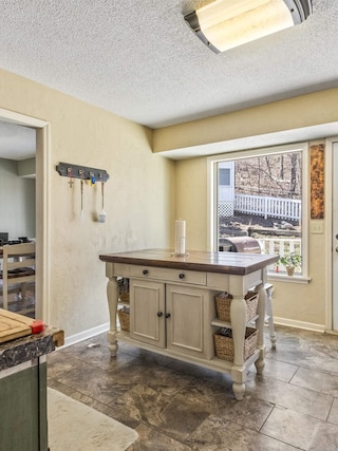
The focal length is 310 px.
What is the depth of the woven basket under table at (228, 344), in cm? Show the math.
Endpoints: (213, 344), (257, 344)
Physical size ≈ 30.8 cm
Apparent size = 257 - 213 = 44 px
Depth = focal length · physical size / apparent size = 310 · 30.8 / 44 = 217.0 cm
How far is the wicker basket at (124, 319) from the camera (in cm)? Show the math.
Endpoints: (123, 307), (126, 331)
Physical size ≈ 21.1 cm
Apparent size = √((126 - 123)² + (331 - 307)²) = 24 px
Depth = focal length · physical size / apparent size = 310 · 21.1 / 24 = 272.5 cm
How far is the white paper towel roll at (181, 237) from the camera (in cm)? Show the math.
Endpoints: (180, 219), (180, 256)
Physical size ≈ 31.0 cm
Apparent size = 256 - 219 = 37 px
Depth = focal length · physical size / apparent size = 310 · 31.0 / 37 = 259.7 cm
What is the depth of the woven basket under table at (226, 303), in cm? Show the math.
Endpoints: (214, 304), (258, 304)
Physical size ≈ 31.5 cm
Apparent size = 258 - 214 = 44 px
Depth = focal length · physical size / apparent size = 310 · 31.5 / 44 = 221.9 cm
